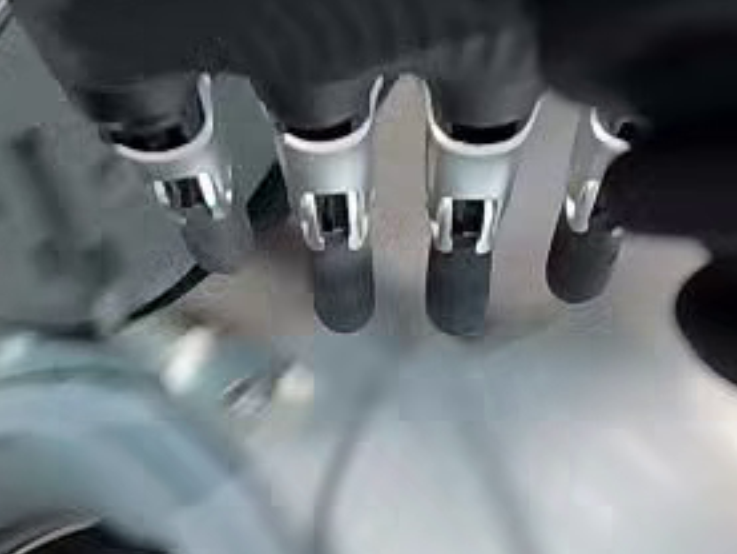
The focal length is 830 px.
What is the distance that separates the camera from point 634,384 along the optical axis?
0.623ft

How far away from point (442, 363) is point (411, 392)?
0.039 ft

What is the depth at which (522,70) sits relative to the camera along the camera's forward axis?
0.302 feet

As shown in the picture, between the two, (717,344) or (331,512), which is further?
(331,512)

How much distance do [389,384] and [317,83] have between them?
125mm

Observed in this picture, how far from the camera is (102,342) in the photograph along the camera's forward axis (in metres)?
0.27

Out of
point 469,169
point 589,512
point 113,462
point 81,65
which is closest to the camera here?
point 81,65

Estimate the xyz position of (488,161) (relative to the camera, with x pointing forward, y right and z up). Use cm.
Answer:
(13.1, 1.8, 1.7)

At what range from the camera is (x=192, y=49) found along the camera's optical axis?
0.09 metres

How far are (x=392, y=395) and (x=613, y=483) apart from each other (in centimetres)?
6.0

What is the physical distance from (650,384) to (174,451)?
130 millimetres

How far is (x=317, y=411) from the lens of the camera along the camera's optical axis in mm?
216

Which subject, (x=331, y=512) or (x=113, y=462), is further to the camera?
(x=113, y=462)

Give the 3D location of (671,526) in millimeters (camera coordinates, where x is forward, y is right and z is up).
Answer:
(167, 64, -53)

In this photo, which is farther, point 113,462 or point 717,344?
point 113,462

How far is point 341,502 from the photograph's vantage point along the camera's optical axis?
0.20m

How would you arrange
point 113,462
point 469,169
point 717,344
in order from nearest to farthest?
point 717,344 → point 469,169 → point 113,462

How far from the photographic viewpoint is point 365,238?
162 millimetres

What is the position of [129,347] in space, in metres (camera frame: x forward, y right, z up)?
(0.265, -0.076, -0.023)

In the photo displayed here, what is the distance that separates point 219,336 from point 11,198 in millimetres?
81

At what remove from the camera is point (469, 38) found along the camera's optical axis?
0.08 m

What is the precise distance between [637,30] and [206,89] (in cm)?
7.2

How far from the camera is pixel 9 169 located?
0.868 ft
